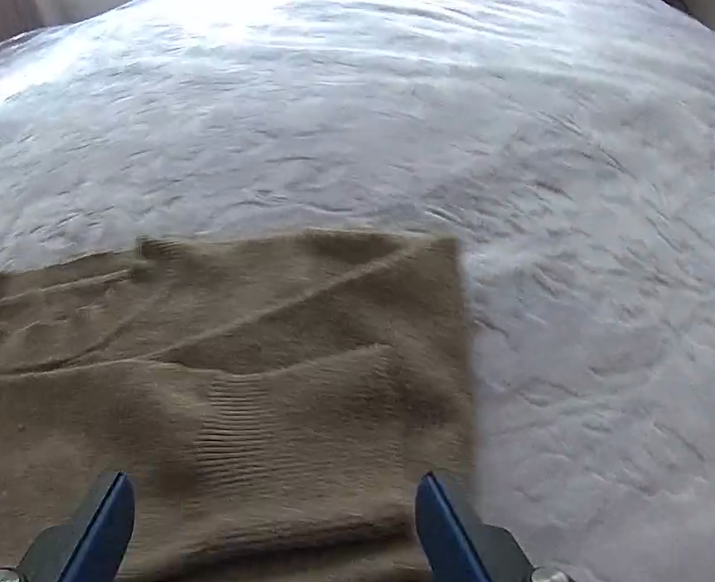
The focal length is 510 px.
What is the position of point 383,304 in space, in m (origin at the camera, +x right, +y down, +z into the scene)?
(0.012, 0.006, 0.237)

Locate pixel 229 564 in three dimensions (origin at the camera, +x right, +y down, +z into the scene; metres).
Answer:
(-0.043, 0.097, 0.160)

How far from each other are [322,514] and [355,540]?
0.049ft

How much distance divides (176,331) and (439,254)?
0.465 ft

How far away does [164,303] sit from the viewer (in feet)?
0.901

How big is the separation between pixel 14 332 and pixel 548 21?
26.89 inches

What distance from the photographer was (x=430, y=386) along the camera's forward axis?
0.210 meters

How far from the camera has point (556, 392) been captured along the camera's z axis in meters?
0.210

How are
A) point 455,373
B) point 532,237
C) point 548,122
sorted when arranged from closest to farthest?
point 455,373 < point 532,237 < point 548,122

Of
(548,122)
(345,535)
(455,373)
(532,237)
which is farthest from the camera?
(548,122)

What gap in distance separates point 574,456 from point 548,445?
0.47 inches

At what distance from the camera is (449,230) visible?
29.1cm

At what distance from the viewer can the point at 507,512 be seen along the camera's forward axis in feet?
0.570

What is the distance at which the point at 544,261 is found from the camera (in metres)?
0.265

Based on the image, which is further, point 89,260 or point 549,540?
point 89,260

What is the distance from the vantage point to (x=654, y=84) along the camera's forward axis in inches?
16.01

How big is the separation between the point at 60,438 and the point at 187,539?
0.090 meters

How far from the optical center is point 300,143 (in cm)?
38.6

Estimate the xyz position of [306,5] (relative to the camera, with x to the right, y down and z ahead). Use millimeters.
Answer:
(-63, -456, 724)

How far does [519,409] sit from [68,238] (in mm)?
329

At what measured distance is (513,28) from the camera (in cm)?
55.4

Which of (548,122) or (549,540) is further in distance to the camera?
(548,122)

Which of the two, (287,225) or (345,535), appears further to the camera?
(287,225)
